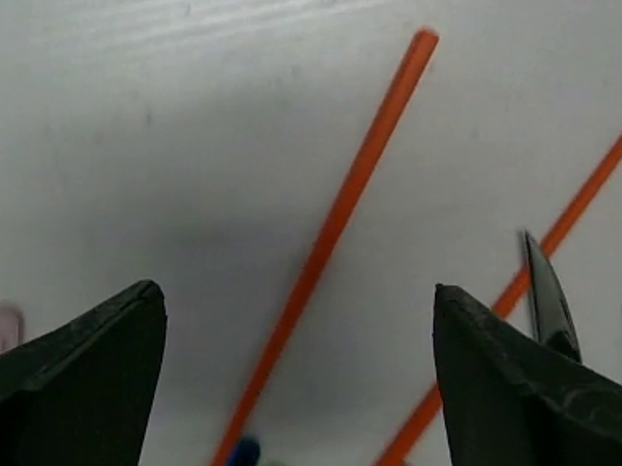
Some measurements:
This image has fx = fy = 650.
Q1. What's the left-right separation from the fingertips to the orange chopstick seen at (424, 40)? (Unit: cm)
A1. 4.0 centimetres right

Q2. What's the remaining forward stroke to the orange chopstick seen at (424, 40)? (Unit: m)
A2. 0.103 metres

